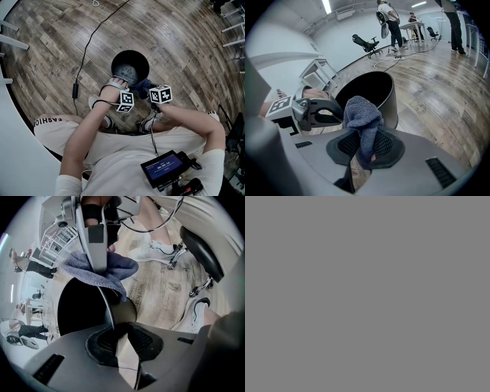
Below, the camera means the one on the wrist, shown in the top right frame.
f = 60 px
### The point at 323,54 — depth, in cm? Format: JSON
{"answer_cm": 229.4}

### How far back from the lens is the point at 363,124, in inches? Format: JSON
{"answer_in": 3.1}

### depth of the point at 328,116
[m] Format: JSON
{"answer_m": 0.166}

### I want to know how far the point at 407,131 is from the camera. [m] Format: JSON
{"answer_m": 0.226}

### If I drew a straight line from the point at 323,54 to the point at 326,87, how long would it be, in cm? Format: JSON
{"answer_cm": 223.0}

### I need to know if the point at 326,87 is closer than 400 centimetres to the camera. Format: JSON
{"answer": true}

